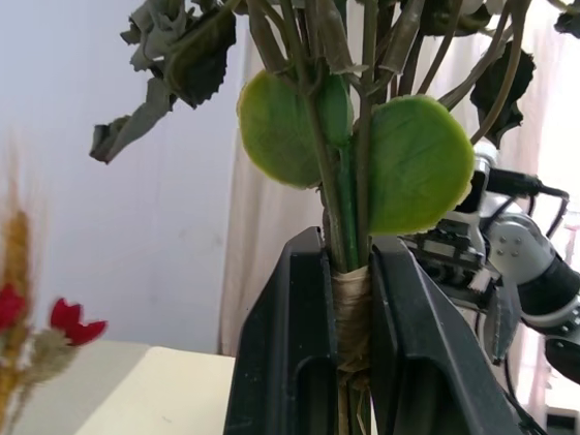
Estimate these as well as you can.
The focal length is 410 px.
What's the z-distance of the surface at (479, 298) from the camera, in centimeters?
26.0 centimeters
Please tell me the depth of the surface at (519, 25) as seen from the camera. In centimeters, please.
8.6 centimeters
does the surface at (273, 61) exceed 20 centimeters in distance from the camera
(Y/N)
N
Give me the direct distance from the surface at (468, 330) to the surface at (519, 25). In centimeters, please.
6.7 centimeters
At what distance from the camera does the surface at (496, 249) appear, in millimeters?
321 millimeters
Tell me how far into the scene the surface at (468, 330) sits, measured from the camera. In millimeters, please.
67 millimeters
